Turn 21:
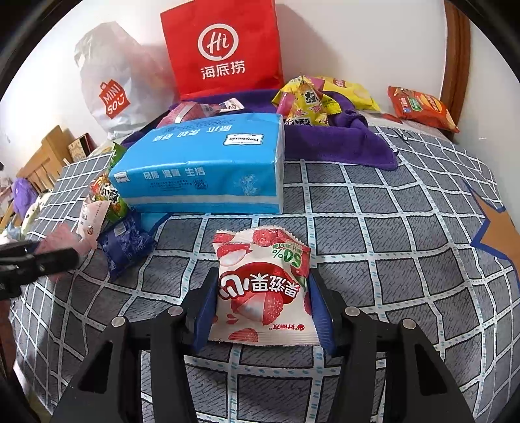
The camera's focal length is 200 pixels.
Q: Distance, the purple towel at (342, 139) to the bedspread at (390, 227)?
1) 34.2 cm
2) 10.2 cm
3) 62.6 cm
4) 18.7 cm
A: 2)
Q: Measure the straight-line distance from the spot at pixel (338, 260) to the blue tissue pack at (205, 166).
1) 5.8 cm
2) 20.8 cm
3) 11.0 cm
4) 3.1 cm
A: 3)
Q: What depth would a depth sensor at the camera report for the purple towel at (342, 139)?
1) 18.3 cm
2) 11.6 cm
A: 1)
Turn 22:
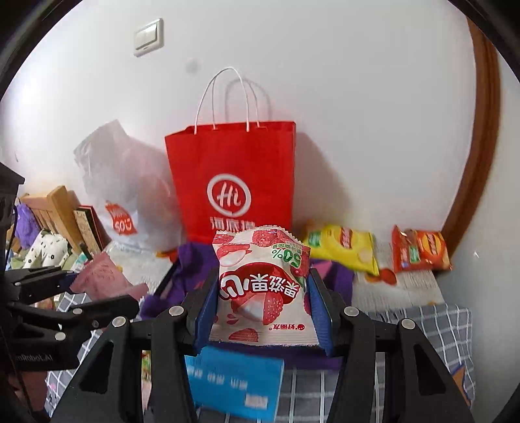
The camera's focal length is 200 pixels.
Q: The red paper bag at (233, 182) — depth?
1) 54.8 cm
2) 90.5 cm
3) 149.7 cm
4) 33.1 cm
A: 4)
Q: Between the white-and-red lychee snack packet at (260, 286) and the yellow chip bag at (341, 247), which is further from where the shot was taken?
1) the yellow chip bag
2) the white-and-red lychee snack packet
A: 1)
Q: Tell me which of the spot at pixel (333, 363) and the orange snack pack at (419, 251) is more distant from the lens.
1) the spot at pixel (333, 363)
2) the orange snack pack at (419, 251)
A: 2)
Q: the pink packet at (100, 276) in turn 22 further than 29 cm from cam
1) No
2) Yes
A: 1)
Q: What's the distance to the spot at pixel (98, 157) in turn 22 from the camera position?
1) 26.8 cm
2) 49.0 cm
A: 1)
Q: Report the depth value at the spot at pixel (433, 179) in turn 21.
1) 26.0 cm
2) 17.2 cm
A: 2)
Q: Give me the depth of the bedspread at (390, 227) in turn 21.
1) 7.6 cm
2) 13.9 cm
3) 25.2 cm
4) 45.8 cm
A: 2)
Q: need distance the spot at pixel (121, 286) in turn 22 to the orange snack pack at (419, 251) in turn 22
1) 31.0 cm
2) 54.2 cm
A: 2)
